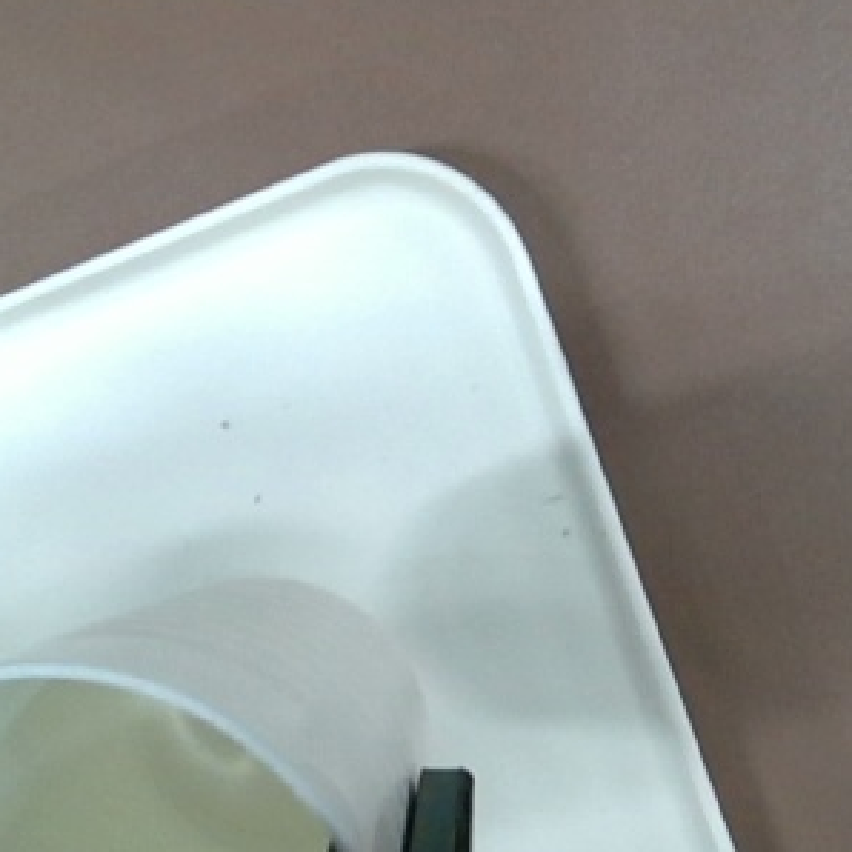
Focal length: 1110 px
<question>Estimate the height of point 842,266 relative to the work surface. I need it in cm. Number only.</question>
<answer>0.0</answer>
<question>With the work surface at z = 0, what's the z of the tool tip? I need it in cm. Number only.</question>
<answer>9.6</answer>
